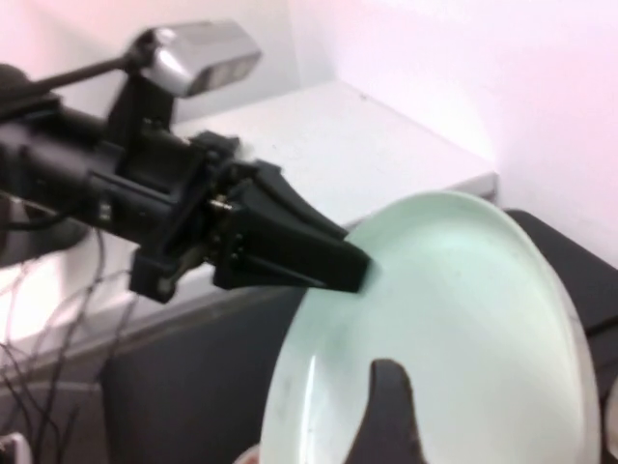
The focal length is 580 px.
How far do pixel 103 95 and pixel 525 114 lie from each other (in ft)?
2.575

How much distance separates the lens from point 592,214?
0.716 metres

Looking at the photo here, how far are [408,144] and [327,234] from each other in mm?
670

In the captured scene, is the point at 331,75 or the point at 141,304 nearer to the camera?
the point at 141,304

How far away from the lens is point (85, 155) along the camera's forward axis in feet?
0.876

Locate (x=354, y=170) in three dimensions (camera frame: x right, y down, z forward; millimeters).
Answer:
(81, -103, 868)

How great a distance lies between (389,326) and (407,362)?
0.020 metres

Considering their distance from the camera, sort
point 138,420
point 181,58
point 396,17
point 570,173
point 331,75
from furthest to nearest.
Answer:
point 331,75 → point 396,17 → point 570,173 → point 138,420 → point 181,58

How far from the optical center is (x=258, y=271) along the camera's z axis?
27.0cm

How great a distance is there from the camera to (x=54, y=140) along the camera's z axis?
0.892 feet

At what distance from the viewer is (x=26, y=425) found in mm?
604

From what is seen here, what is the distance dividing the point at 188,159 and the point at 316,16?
3.299 feet

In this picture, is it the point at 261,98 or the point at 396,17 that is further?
the point at 261,98

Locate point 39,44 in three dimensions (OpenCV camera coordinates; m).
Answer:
(-0.495, -0.368, 1.108)

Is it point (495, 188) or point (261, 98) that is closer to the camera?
point (495, 188)

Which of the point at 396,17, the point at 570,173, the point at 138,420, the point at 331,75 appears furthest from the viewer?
the point at 331,75

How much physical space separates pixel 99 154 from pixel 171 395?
14.89 inches

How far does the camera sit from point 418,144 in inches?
35.51

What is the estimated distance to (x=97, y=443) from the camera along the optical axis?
0.568 meters

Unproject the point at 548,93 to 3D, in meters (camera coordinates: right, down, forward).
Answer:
(0.300, -0.177, 0.710)

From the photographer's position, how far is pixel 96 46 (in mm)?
1151

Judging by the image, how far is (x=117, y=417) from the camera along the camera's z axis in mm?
570

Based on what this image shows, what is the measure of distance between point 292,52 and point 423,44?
48.5cm
